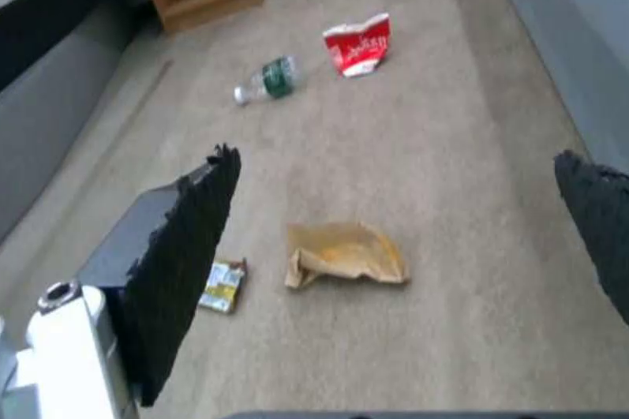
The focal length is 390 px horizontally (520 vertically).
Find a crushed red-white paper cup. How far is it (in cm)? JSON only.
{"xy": [358, 46], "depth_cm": 92.7}
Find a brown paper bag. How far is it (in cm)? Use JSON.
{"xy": [348, 250], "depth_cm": 54.5}
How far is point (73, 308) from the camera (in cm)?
6.4
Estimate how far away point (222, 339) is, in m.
0.565
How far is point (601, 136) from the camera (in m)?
0.509
